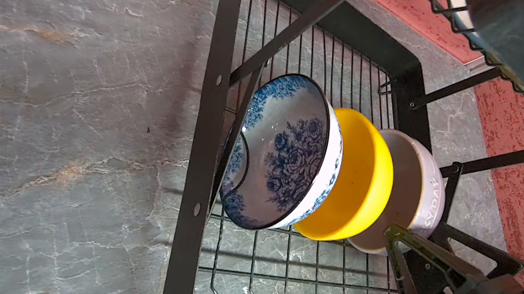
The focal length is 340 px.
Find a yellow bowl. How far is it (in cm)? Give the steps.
Position in the image: (353, 207)
Endpoints: (331, 239), (372, 124)
Apparent span = sqrt((372 - 331)**2 + (239 - 124)**2) = 122 px
True span ~ 9.1 cm
Depth = focal length * true span / apparent span = 340 * 9.1 / 122 = 25.4 cm
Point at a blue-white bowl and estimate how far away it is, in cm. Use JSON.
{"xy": [283, 168], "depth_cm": 30.1}
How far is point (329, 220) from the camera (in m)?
0.267
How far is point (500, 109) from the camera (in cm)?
75.0
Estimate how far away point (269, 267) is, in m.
0.308
